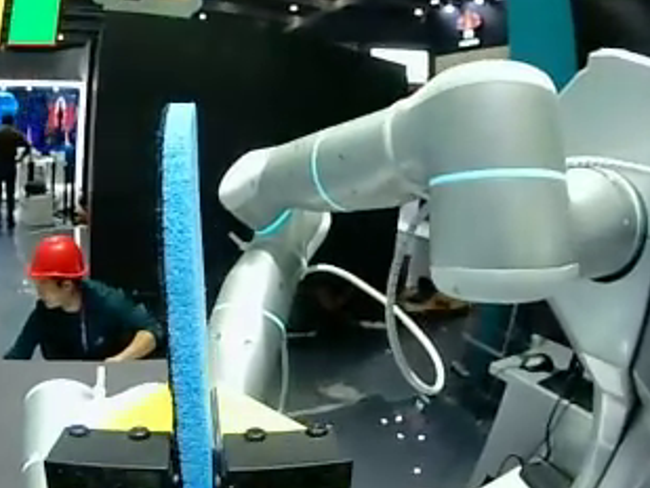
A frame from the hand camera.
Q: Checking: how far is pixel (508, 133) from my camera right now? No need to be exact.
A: ~12 in
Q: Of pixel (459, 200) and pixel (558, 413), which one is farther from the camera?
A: pixel (558, 413)
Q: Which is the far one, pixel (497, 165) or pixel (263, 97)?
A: pixel (263, 97)
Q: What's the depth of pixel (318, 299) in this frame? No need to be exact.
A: ~119 in
